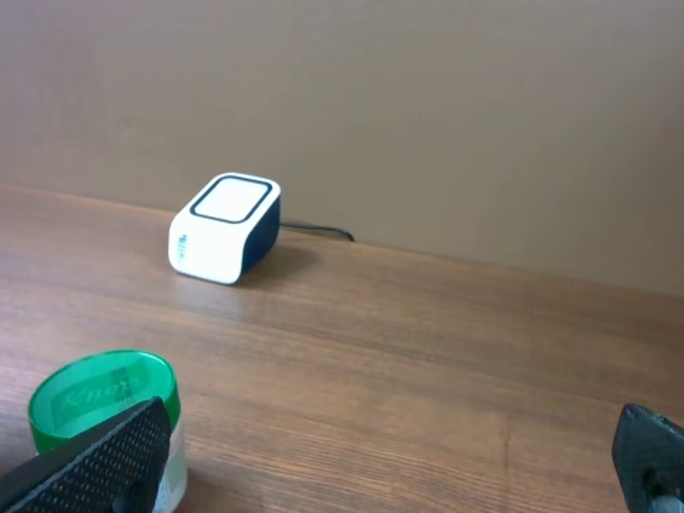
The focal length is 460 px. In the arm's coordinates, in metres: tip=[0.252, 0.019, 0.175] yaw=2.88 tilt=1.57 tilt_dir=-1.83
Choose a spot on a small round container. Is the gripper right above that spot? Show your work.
Small round container: pixel (126, 376)
Where the gripper would land: below the picture
Error right in the picture ≈ -0.128 m
Error up in the picture ≈ 0.118 m
Picture right, in the arm's axes = (cos(yaw), sin(yaw)) = (cos(2.88), sin(2.88)) = (-0.966, 0.259)
Picture up, in the arm's axes = (-sin(yaw), cos(yaw)) = (-0.259, -0.966)
Move = error right × picture right + error up × picture up = -0.128 × (-0.966, 0.259) + 0.118 × (-0.259, -0.966) = (0.093, -0.147) m
New position = tip + move = (0.252, 0.019) + (0.093, -0.147) = (0.345, -0.128) m
Length of the move = √(0.093² + (-0.147)²) = 0.174 m
Lined up (within 0.02 m)? 0.174 ≥ 0.02, so no
